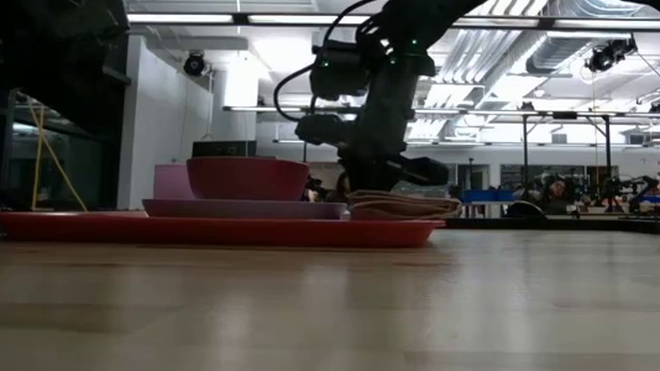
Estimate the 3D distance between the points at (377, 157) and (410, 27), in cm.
15.7
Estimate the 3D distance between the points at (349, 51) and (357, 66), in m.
0.028
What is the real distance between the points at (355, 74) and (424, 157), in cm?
13.1
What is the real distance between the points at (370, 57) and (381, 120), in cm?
9.3
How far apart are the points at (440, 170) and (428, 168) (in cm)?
1.8
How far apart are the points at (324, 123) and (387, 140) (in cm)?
7.8
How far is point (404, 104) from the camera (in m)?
0.477
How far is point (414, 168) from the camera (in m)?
0.505
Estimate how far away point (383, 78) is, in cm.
47.7
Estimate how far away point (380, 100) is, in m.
0.461
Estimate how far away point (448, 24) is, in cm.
50.0
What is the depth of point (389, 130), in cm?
46.4
